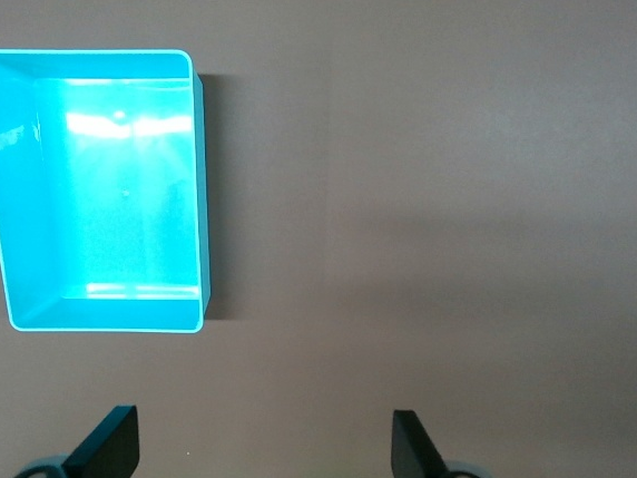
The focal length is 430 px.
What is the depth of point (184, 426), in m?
0.67
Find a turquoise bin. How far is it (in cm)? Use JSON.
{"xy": [92, 140], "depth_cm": 57.1}
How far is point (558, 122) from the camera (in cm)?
56.6
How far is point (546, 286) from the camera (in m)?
0.62
